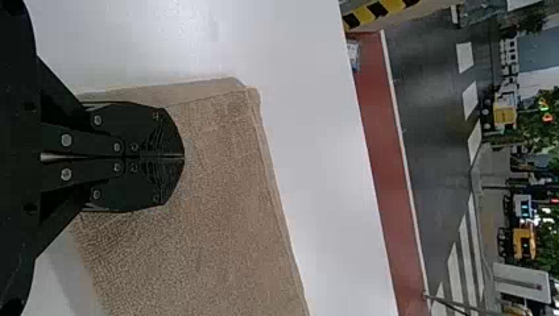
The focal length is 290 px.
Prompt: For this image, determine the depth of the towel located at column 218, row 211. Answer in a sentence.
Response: The distance from the camera to the towel located at column 218, row 211 is 0.8 feet.

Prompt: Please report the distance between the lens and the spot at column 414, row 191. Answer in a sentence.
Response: The picture puts the spot at column 414, row 191 at a depth of 10.2 feet.

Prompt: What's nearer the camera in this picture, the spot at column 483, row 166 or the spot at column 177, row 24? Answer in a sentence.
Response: Weighing the spot at column 483, row 166 against the spot at column 177, row 24 for camera distance, the nearer is the spot at column 177, row 24.

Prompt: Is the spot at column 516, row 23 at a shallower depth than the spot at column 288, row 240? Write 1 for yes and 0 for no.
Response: 0

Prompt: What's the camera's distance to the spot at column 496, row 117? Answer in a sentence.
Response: The range from the camera to the spot at column 496, row 117 is 23.5 feet.

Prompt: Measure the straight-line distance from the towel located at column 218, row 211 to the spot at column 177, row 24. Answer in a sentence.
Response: A straight line from the towel located at column 218, row 211 to the spot at column 177, row 24 would be 0.5 feet long.

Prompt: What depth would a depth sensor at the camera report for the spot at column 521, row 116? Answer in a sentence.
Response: Seen from the camera, the spot at column 521, row 116 lies at a depth of 24.4 feet.

